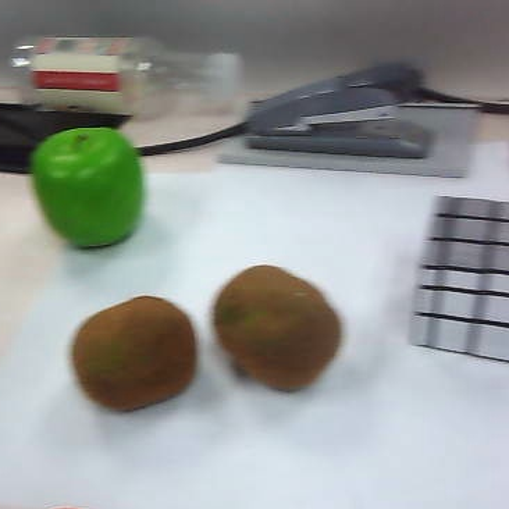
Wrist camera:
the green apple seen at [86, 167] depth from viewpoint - 40.7 centimetres
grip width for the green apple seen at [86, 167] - 7.1 centimetres
